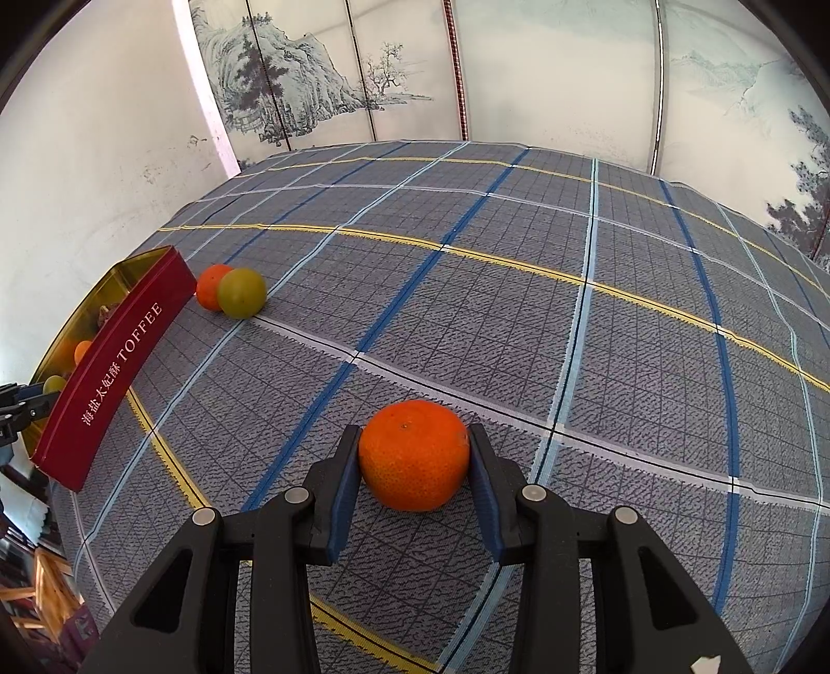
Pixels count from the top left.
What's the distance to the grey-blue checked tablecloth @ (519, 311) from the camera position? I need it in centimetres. 17.3
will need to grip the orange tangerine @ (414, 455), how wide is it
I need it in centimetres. 3.6
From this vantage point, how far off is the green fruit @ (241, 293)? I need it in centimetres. 18.8
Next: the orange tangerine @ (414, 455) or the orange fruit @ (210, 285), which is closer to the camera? orange tangerine
